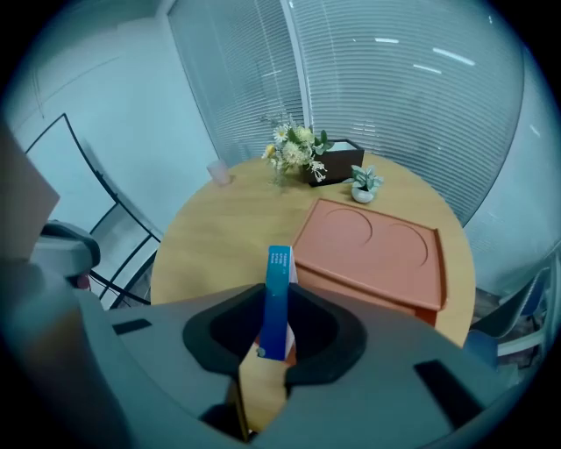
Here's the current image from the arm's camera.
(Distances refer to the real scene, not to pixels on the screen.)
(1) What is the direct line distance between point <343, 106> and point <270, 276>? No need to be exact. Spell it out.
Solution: Thirty-two inches.
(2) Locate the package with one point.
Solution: <277, 295>
